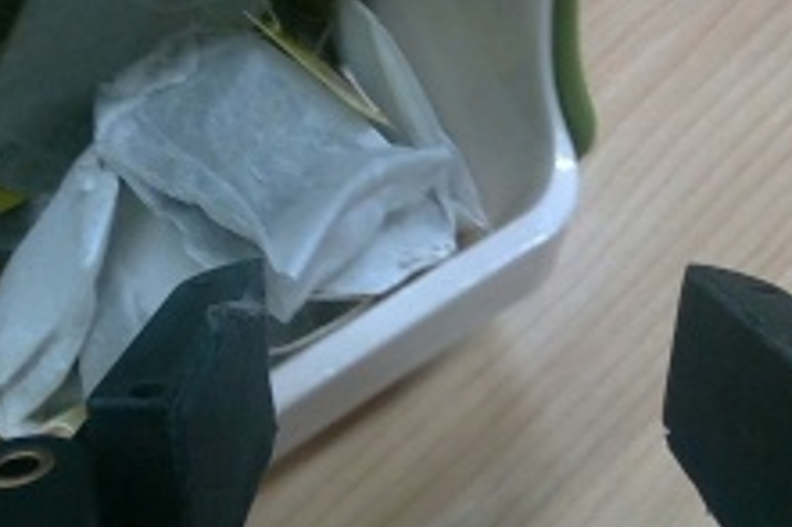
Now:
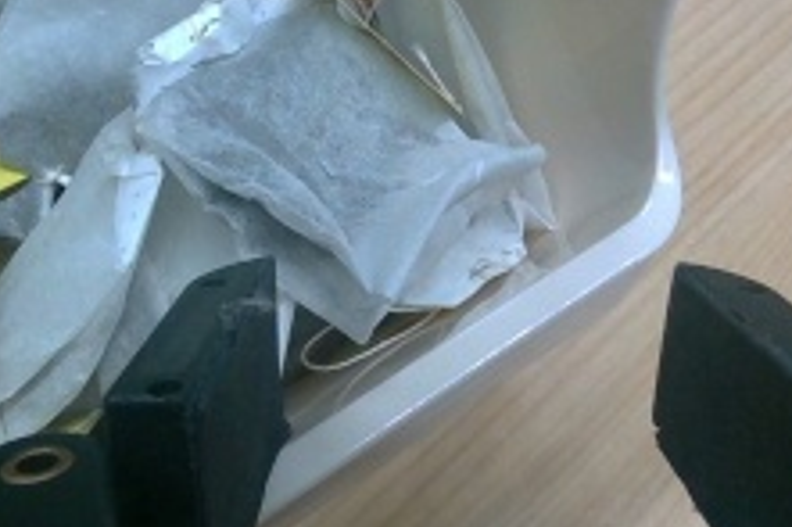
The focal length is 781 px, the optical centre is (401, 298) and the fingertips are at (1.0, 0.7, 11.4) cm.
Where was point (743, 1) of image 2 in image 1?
[790, 64]
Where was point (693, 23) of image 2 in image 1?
[738, 91]
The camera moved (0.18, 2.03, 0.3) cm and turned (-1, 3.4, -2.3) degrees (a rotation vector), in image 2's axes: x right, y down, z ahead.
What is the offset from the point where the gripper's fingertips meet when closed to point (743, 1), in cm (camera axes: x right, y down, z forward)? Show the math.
In image 1: (790, 64)
Lens distortion: small
Corrected for the turn = (790, 64) rotated by (1, -3.4, 2.3) degrees = (745, 70)
Parallax in y = 70 − 1 = 69 px
Pixels from centre = 70 − 298 = -228 px
Depth = (focal length × move down − pixels from centre × move ahead) / parallax = (781 × 2.03 − (-228) × 0.3) / 69 = (1585.43 − (-68.4)) / 69 = 1653.83 / 69 = 24.0 cm
Right of the camera = (x − centre x) × depth / focal length = (743 − 401) × 24.0 / 781 = 10.5 cm
Down from the camera = (y − centre y) × depth / focal length = (1 − 298) × 24.0 / 781 = -9.1 cm
From the fingertips = (right, down, depth) − fingertips = (10.5, -9.1, 24.0) − (1.0, 0.7, 11.4) = (9.5, -9.8, 12.6) cm
Between the fingers? no
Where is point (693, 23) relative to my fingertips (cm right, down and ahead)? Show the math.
In image 1: (738, 91)
Lens distortion: small
Corrected for the turn = (738, 91) rotated by (1, -3.4, 2.3) degrees = (694, 94)
Parallax in y = 94 − 23 = 71 px
Pixels from centre = 94 − 298 = -204 px
Depth = (focal length × move down − pixels from centre × move ahead) / parallax = (781 × 2.03 − (-204) × 0.3) / 71 = (1585.43 − (-61.2)) / 71 = 1646.63 / 71 = 23.2 cm
Right of the camera = (x − centre x) × depth / focal length = (693 − 401) × 23.2 / 781 = 8.7 cm
Down from the camera = (y − centre y) × depth / focal length = (23 − 298) × 23.2 / 781 = -8.2 cm
From the fingertips = (right, down, depth) − fingertips = (8.7, -8.2, 23.2) − (1.0, 0.7, 11.4) = (7.7, -8.9, 11.8) cm
Between the fingers? no
